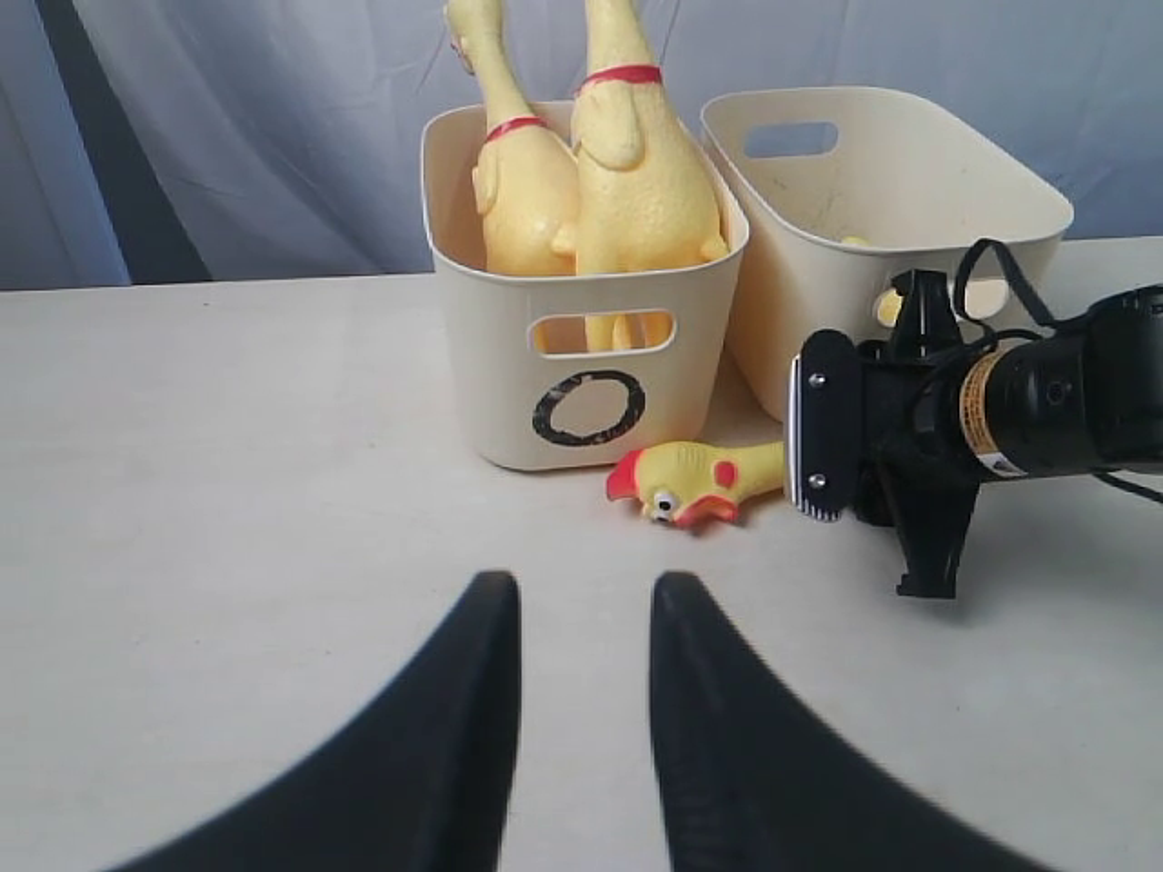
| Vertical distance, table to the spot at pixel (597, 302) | 131 mm. |
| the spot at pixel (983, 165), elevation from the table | 128 mm. |
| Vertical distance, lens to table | 373 mm. |
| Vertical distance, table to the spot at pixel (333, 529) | 0 mm. |
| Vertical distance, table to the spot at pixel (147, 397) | 0 mm. |
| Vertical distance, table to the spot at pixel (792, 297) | 98 mm. |
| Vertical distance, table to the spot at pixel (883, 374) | 145 mm. |
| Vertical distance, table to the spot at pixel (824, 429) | 131 mm. |
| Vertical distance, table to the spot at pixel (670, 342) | 98 mm. |
